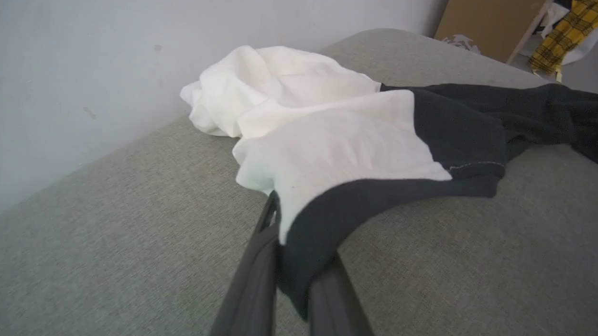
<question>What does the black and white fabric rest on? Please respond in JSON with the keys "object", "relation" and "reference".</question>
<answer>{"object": "black and white fabric", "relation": "on", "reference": "grey surface"}</answer>
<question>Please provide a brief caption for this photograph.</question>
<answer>Gripper holding crumpled fabric</answer>
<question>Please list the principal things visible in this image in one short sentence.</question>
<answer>The image shows a dark gripper, black and white fabric, a grey surface, a pale wall, a brown panel and a yellow plaid cloth.</answer>
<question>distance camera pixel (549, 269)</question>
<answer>0.160 m or so.</answer>
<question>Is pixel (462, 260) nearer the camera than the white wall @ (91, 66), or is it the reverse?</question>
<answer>That would be pixel (462, 260).</answer>
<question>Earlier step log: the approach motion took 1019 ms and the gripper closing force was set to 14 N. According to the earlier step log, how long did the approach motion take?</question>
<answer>The approach motion took 1019 ms.</answer>
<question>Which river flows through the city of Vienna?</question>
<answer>The Danube</answer>
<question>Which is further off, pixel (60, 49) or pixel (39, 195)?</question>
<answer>Pixel (60, 49) is the farther one.</answer>
